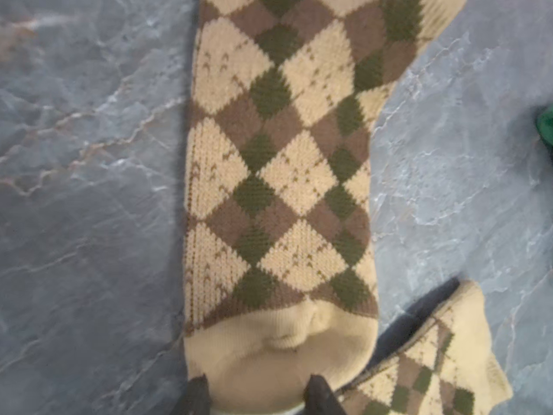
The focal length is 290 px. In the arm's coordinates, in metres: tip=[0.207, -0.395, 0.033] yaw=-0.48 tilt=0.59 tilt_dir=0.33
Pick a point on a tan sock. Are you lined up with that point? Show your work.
Tan sock: at (418, 406)
Going straight down, the gripper lands at: (247, 389)
Offset right in the picture ≈ 0.090 m
Offset up in the picture ≈ -0.032 m
Picture right, in the arm's axes = (cos(yaw), sin(yaw)) = (cos(-0.48), sin(-0.48)) = (0.887, -0.462)
Picture up, in the arm's axes = (-sin(yaw), cos(yaw)) = (0.462, 0.887)
Move = offset right × picture right + offset up × picture up = 0.090 × (0.887, -0.462) + (-0.032) × (0.462, 0.887) = (0.065, -0.070) m
Goal = tip + move = (0.207, -0.395) + (0.065, -0.070) = (0.272, -0.465) m
Length of the move = √(0.065² + (-0.070)²) = 0.096 m
Lined up (within 0.02 m)? 0.096 ≥ 0.02, so no
